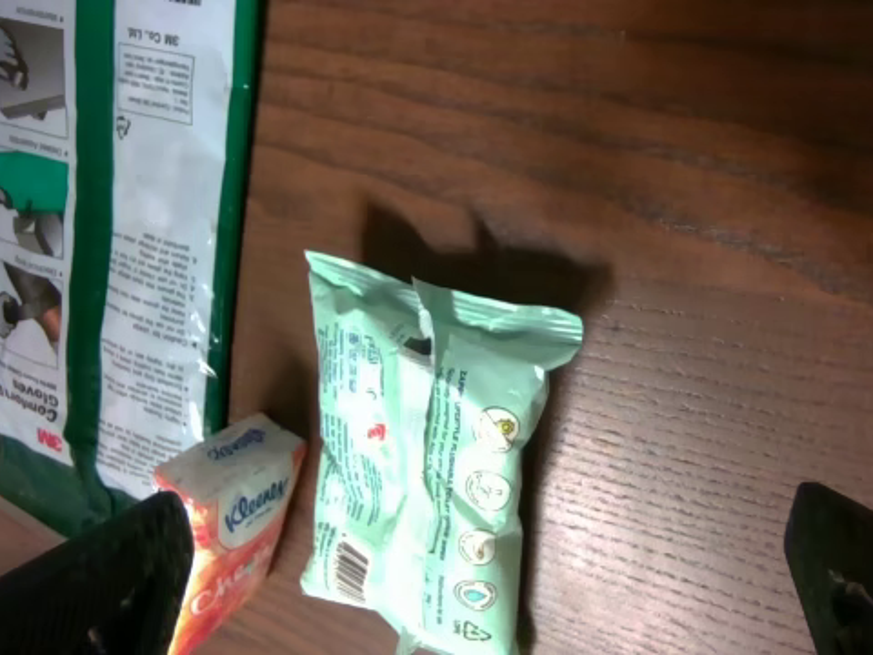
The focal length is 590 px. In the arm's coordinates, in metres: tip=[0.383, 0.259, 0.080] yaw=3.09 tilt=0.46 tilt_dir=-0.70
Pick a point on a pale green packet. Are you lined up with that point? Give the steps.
Pale green packet: pixel (437, 355)
Where the gripper would land: (590, 399)
Error right in the picture ≈ -0.034 m
Error up in the picture ≈ 0.017 m
Picture right, in the arm's axes = (cos(yaw), sin(yaw)) = (cos(3.09), sin(3.09)) = (-0.999, 0.052)
Picture up, in the arm's axes = (-sin(yaw), cos(yaw)) = (-0.052, -0.999)
Move = error right × picture right + error up × picture up = -0.034 × (-0.999, 0.052) + 0.017 × (-0.052, -0.999) = (0.033, -0.019) m
Goal = tip + move = (0.383, 0.259) + (0.033, -0.019) = (0.416, 0.240) m
Length of the move = √(0.033² + (-0.019)²) = 0.038 m
Lined up (within 0.02 m)? 0.038 ≥ 0.02, so no
